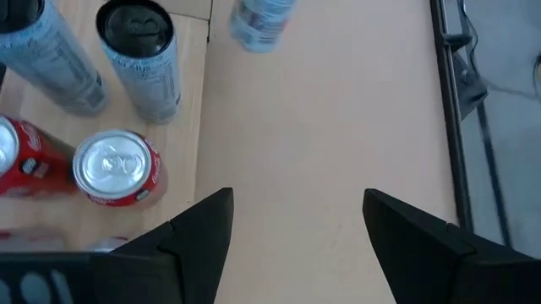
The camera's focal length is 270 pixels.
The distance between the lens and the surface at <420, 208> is 47.4 centimeters.
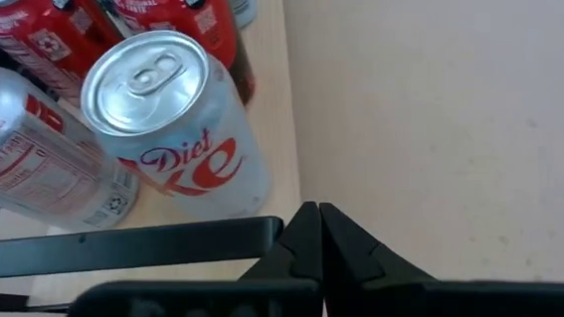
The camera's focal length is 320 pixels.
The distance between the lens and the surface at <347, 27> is 35.5 centimeters.
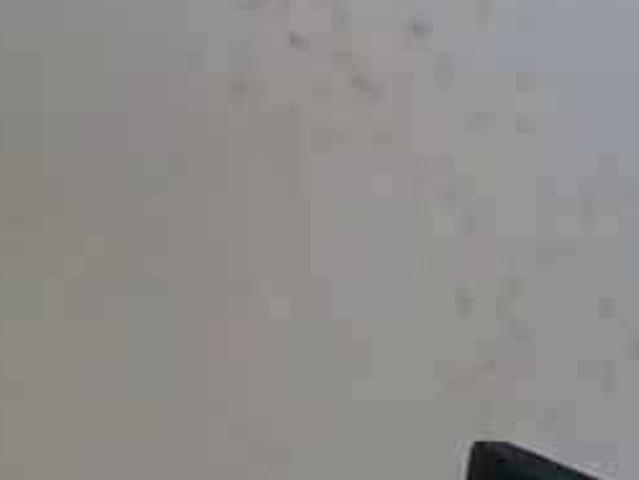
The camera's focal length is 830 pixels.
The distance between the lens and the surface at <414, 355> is 22.4 centimeters.
